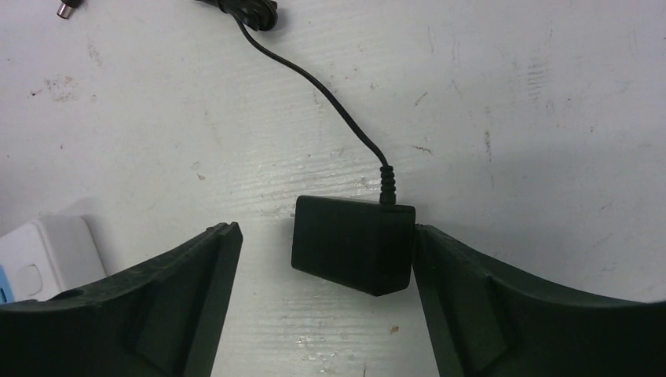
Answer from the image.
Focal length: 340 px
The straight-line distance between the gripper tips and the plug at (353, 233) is 0.6 inches.
